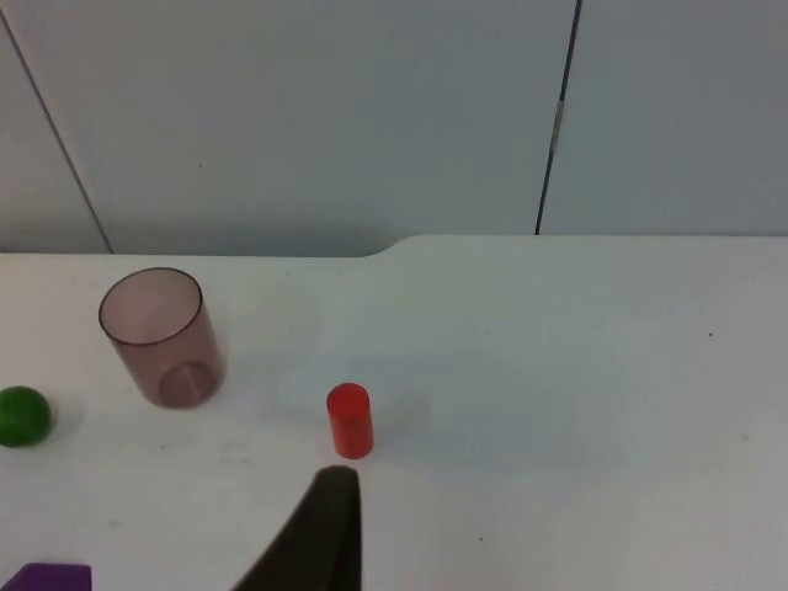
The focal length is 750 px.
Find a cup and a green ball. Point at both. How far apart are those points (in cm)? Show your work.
Cup: at (154, 319), depth ≈ 55.9 cm
Green ball: at (26, 415), depth ≈ 54.2 cm
Offset in the image plane ≈ 11.0 cm
Depth offset = 55.9 − 54.2 = 1.7 cm
Straight-line distance = √(offset in the image plane² + depth offset²) = √(11.0² + 1.7²) = 11.1 cm
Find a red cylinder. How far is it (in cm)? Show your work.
Pixel: (349, 399)
Opposite edges: (331, 424), (370, 417)
Span in the image = √((370 − 331)² + (424 − 417)²) = 40 px
Actual span ≈ 2.7 cm
Distance = focal length × actual span / span in the image = 750 × 2.7 / 40 = 50.6 cm
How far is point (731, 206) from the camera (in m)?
0.66
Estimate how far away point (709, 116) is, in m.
0.58
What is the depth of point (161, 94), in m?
0.59
